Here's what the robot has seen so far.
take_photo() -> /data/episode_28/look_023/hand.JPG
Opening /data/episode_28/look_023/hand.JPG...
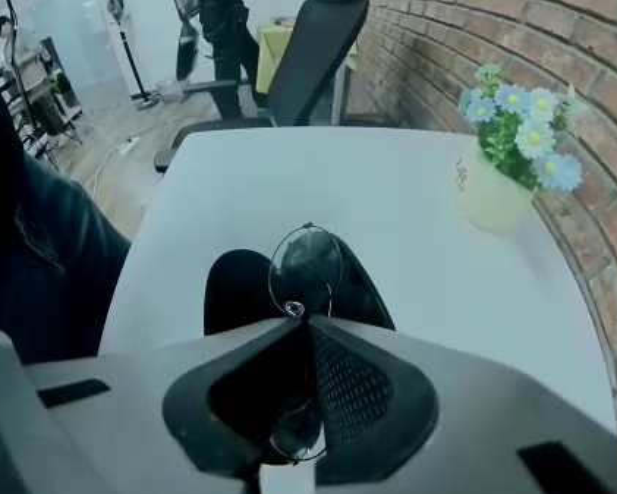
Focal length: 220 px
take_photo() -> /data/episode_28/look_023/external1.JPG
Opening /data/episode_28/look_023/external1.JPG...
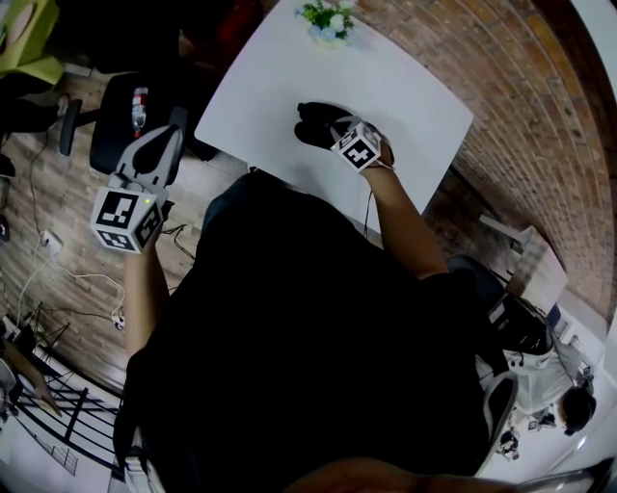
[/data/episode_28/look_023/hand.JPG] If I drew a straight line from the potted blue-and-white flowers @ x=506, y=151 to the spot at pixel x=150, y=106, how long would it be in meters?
2.891 metres.
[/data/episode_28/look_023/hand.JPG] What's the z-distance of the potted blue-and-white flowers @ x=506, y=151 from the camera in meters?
0.167 metres.
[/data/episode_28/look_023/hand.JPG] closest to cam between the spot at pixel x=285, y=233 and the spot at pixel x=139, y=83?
The spot at pixel x=285, y=233.
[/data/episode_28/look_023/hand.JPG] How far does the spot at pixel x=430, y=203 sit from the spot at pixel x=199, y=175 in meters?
0.325 metres.
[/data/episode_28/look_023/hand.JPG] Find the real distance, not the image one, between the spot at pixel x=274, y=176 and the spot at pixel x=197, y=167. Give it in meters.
0.123 metres.
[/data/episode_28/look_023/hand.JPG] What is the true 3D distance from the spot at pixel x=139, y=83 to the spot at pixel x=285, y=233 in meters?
2.884 metres.
